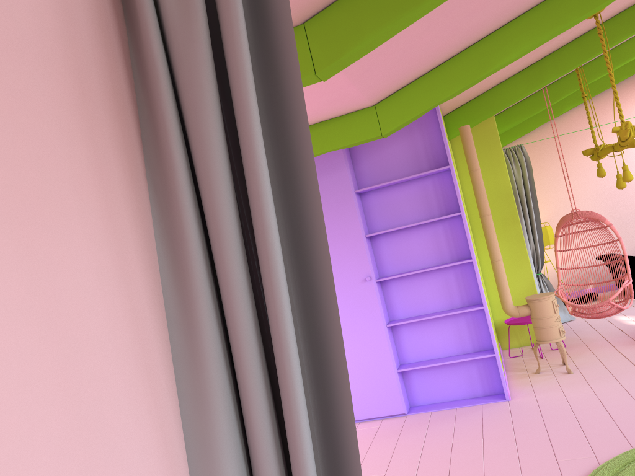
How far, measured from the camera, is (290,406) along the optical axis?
101 cm

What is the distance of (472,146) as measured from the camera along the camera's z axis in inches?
237

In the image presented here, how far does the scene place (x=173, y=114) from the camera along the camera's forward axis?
42.7 inches

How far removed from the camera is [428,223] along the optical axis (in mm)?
5674

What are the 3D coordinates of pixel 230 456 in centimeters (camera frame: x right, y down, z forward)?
(-16, 40, 104)

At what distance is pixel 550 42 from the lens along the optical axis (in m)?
5.74

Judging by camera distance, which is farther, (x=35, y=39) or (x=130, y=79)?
(x=130, y=79)

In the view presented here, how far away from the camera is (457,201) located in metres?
5.59

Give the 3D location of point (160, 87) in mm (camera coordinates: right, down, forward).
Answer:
(-309, -311, 1087)

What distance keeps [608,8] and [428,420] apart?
4497 millimetres

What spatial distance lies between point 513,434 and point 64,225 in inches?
173

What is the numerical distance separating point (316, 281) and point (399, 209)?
4759 millimetres

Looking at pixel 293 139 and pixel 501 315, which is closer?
pixel 293 139

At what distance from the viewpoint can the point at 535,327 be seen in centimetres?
589

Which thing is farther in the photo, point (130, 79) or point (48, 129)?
point (130, 79)

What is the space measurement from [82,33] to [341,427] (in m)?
0.91

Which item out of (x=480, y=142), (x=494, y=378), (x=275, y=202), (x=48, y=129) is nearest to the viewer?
(x=48, y=129)

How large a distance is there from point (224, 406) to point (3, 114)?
0.62 metres

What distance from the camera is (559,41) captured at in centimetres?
589

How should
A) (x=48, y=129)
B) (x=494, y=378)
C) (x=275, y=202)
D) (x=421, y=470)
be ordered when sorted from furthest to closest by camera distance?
1. (x=494, y=378)
2. (x=421, y=470)
3. (x=275, y=202)
4. (x=48, y=129)

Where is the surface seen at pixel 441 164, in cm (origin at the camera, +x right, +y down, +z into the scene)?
(126, -82, 562)

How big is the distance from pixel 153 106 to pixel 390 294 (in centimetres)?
488

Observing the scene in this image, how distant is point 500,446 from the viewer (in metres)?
4.29
